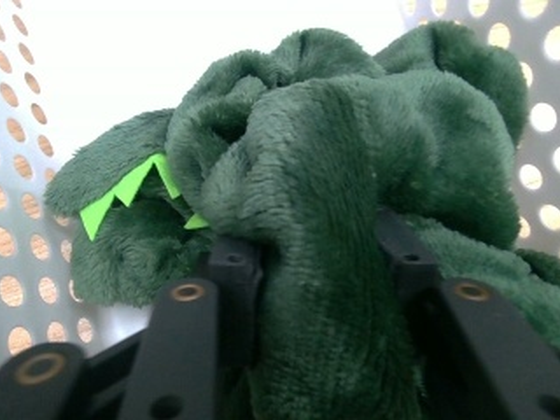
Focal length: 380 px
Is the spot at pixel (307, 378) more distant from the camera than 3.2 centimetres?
yes
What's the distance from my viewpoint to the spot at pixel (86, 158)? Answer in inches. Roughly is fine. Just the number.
4
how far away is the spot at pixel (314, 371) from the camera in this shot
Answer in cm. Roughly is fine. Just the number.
7
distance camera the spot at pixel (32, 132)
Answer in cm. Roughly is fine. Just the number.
14
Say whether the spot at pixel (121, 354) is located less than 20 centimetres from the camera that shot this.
yes
